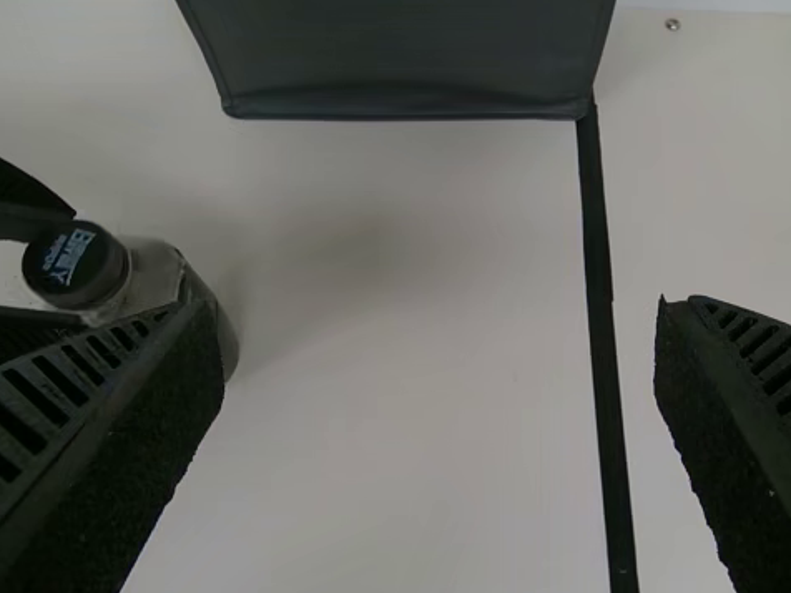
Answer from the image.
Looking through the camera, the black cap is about 11.4 inches away.
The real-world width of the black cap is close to 1.5 inches.
